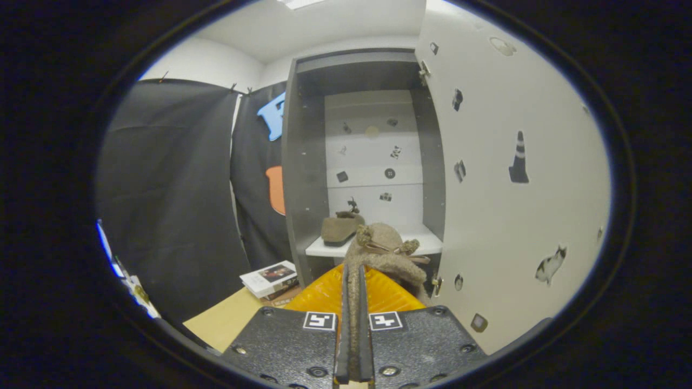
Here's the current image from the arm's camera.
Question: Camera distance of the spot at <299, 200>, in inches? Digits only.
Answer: 16.9

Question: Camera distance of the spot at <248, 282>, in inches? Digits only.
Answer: 21.0

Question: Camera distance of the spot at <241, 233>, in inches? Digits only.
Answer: 37.5

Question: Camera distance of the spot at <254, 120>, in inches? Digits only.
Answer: 36.3

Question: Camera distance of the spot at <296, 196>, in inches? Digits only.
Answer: 16.4

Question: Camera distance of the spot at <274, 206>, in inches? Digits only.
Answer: 35.3

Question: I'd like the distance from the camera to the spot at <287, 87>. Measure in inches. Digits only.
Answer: 13.9

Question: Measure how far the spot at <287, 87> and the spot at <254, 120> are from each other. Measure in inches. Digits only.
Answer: 30.9

